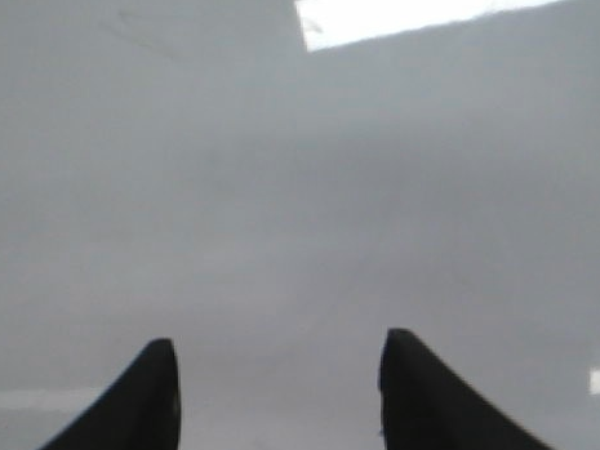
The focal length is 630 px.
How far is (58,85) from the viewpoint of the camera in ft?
0.868

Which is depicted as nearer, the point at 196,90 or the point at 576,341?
the point at 576,341

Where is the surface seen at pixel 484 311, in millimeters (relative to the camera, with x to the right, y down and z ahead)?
(63, 29, 219)

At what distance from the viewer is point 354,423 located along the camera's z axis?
8.84 inches

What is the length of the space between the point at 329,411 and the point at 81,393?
99 mm

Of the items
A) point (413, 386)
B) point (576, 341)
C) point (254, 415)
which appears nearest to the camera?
point (413, 386)

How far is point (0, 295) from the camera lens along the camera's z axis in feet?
0.862

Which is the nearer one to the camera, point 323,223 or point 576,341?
point 576,341

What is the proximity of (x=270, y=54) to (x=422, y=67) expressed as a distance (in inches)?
2.29

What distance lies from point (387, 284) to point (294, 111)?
74 millimetres

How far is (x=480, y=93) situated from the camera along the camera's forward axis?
0.225m

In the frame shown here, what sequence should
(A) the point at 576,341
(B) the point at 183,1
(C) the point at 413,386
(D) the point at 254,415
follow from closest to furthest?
(C) the point at 413,386
(A) the point at 576,341
(D) the point at 254,415
(B) the point at 183,1

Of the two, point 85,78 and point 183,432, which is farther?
point 85,78

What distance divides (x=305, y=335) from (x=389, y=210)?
2.16 inches

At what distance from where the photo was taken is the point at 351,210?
23.1 cm

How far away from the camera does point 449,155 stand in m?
0.225

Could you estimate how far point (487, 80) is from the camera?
0.225m

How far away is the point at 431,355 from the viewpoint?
0.345 ft

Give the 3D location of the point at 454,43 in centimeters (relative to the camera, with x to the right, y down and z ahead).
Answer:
(5.6, -6.5, 22.8)

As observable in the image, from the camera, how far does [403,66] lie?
23.1 cm

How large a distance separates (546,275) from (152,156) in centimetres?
15.2

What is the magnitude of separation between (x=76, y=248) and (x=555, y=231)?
18.1 cm

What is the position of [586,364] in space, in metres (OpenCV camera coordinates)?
(0.093, 0.045, 0.211)
